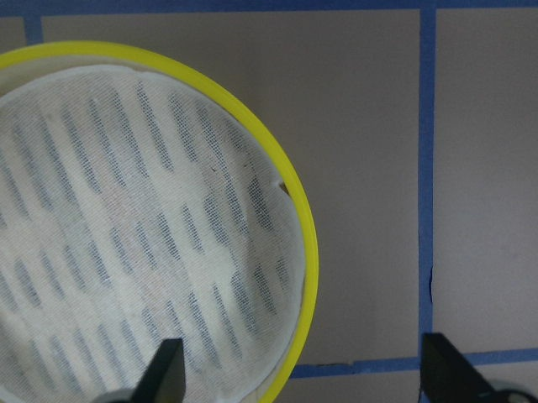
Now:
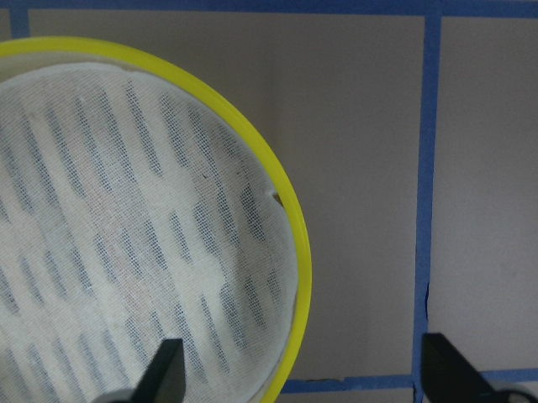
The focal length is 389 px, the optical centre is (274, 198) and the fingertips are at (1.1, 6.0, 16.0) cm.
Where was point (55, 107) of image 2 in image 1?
[70, 108]
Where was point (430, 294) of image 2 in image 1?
[434, 278]
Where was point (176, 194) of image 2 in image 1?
[187, 187]
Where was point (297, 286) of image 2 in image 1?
[304, 272]
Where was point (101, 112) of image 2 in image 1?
[114, 111]
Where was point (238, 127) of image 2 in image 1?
[244, 120]
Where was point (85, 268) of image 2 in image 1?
[102, 261]
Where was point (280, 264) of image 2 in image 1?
[288, 251]
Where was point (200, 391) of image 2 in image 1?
[215, 376]
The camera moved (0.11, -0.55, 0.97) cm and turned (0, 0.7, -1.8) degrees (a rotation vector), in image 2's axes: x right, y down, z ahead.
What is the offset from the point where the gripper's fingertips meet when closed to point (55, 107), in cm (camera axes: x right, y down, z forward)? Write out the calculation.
Match in image 1: (70, 108)
Lens distortion: small
Without the rotation = (70, 108) rotated by (0, -0.7, 1.8) degrees = (67, 101)
Disparity in x = 67 - 55 = 12 px
Pixels from centre = 67 - 274 = -207 px
Depth = (focal length * move right - pixels from centre * move ahead) / disparity = (389 * 0.11 - (-207) * 0.97) / 12 = (42.79 - (-200.79)) / 12 = 243.58 / 12 = 20.3 cm
Right of the camera = (x - centre x) * depth / focal length = (55 - 274) * 20.3 / 389 = -11.4 cm
Down from the camera = (y - centre y) * depth / focal length = (107 - 198) * 20.3 / 389 = -4.7 cm
Offset = (right, down, depth) - fingertips = (-11.4, -4.7, 20.3) - (1.1, 6.0, 16.0) = (-12.5, -10.7, 4.3) cm
Between the fingers? no
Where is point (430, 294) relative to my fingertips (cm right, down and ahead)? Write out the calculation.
Match in image 1: (434, 278)
Lens distortion: small
Without the rotation = (434, 278) rotated by (0, -0.7, 1.8) degrees = (426, 282)
Disparity in y = 282 - 294 = -12 px
Pixels from centre = 282 - 198 = 84 px
Depth = (focal length * move down - pixels from centre * move ahead) / disparity = (389 * (-0.55) - 84 * 0.97) / (-12) = (-213.95 - 81.48) / (-12) = -295.43 / (-12) = 24.6 cm
Right of the camera = (x - centre x) * depth / focal length = (430 - 274) * 24.6 / 389 = 9.9 cm
Down from the camera = (y - centre y) * depth / focal length = (294 - 198) * 24.6 / 389 = 6.1 cm
Offset = (right, down, depth) - fingertips = (9.9, 6.1, 24.6) - (1.1, 6.0, 16.0) = (8.8, 0.1, 8.6) cm
Between the fingers? no
